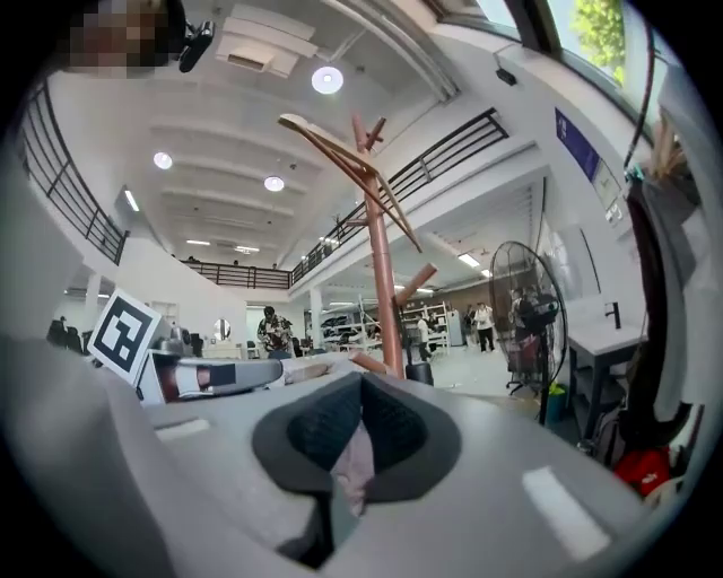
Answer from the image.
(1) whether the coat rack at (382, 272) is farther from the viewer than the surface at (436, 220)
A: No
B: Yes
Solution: A: No
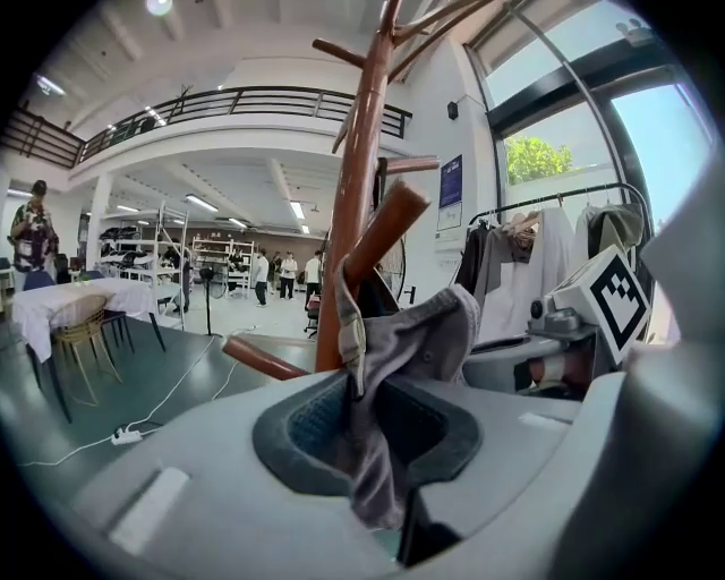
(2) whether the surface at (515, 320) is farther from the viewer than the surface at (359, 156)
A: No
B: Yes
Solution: B: Yes
